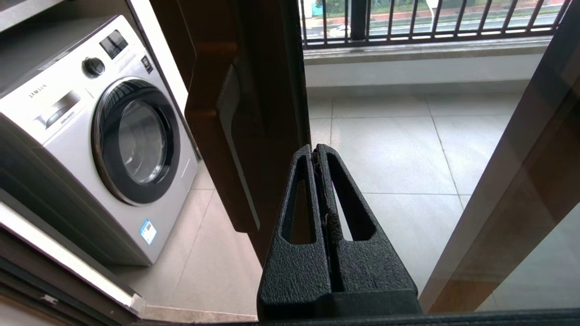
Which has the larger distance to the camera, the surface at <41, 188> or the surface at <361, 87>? The surface at <361, 87>
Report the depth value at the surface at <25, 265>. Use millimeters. Around 672mm
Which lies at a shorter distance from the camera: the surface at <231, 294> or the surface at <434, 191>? The surface at <231, 294>
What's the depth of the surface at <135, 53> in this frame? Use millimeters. Around 975mm
